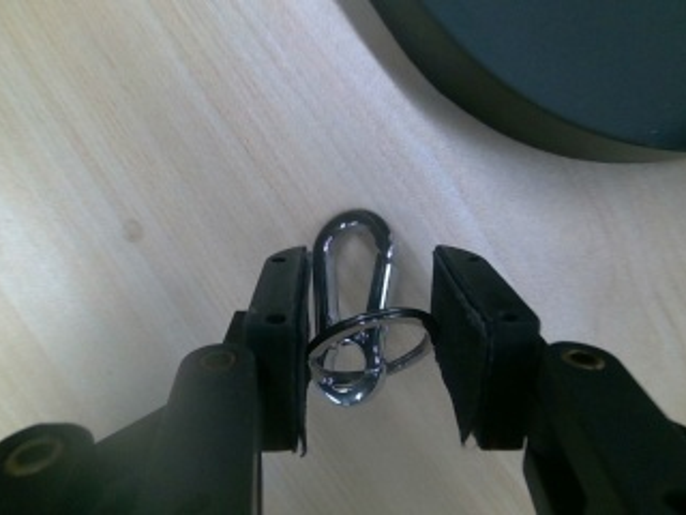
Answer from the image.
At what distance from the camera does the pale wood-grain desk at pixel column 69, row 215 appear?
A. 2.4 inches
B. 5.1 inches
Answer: B. 5.1 inches
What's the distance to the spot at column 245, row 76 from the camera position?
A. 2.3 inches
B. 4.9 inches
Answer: B. 4.9 inches
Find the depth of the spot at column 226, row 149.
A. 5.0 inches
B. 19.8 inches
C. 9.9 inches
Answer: A. 5.0 inches
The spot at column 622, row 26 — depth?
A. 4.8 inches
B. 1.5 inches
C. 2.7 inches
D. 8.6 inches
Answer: A. 4.8 inches
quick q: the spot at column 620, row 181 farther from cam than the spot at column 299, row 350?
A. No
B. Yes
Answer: B. Yes
